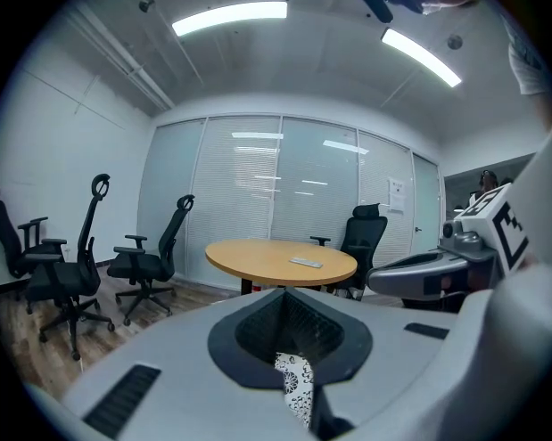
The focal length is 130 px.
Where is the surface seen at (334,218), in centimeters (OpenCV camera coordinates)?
(70.6, -2.0, 152.8)

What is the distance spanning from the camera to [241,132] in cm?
157.7

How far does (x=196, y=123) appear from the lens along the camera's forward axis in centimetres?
160.6

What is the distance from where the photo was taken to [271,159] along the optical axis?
156.0 cm

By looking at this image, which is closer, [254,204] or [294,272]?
[294,272]

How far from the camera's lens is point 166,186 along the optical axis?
1625mm

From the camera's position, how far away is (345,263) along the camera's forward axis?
2.236 ft

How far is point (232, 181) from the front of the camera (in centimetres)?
158.3

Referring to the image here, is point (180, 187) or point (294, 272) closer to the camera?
point (294, 272)

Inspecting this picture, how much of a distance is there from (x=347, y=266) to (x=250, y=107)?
2.225m

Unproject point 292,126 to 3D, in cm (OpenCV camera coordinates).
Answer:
(20.3, -123.6, 154.6)

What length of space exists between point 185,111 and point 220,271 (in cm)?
256.1

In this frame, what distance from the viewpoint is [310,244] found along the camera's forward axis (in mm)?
1286

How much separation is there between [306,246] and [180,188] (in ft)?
5.833

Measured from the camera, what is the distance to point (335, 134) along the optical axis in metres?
1.525

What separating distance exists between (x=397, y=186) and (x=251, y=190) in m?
2.043

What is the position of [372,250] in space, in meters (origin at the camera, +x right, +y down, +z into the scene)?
(0.848, 0.272, 1.016)

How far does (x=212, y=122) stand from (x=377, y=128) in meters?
2.486

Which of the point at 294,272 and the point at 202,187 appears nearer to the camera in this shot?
the point at 294,272

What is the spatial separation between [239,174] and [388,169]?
205.6 centimetres

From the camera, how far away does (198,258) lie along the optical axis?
1.607 meters
